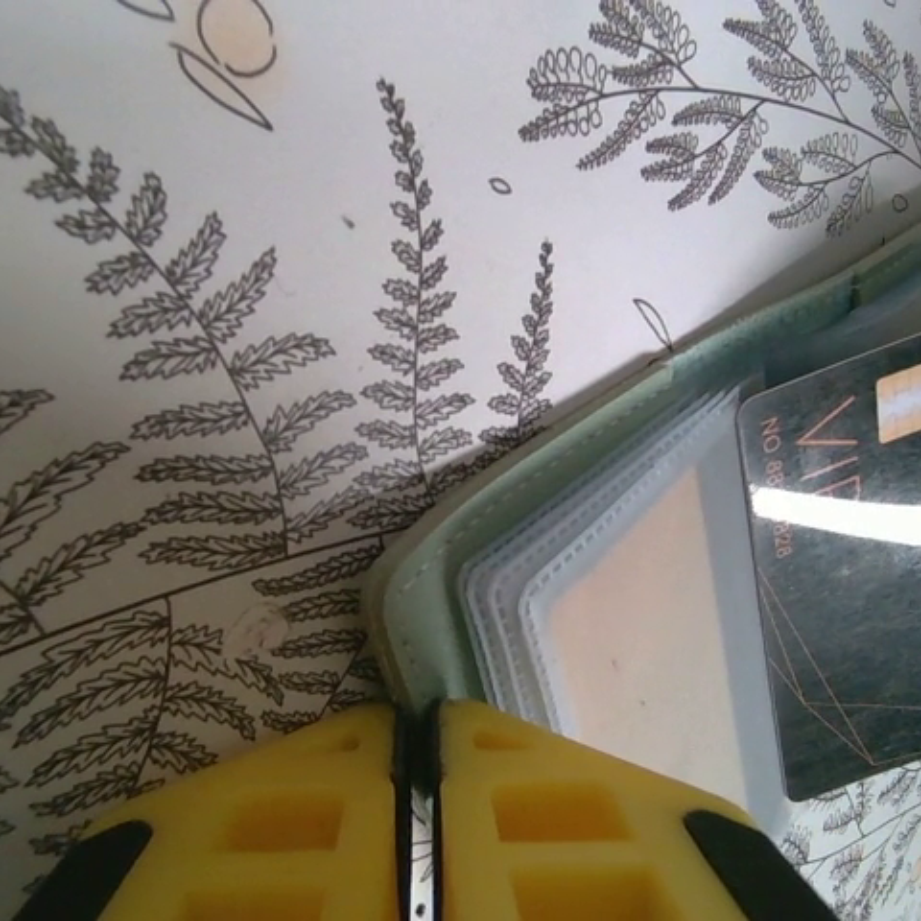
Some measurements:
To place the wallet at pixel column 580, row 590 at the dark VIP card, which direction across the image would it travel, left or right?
right
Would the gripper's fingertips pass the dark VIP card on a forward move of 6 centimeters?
yes
